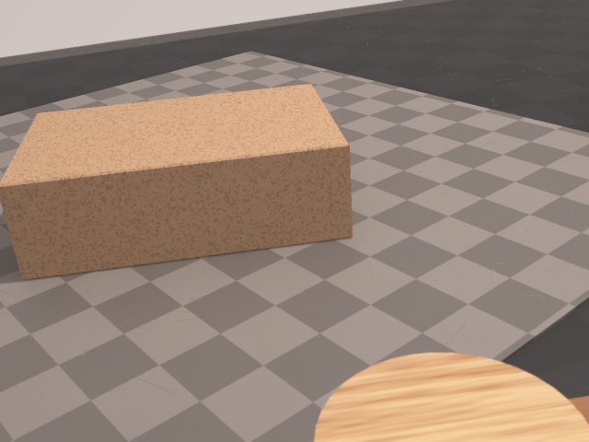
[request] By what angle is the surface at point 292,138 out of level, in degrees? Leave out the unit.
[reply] 0
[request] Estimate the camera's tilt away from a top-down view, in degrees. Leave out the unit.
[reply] 63
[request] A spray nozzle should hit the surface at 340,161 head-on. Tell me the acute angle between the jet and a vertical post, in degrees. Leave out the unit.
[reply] 90
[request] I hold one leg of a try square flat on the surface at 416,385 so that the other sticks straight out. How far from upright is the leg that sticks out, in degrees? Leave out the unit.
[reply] 0
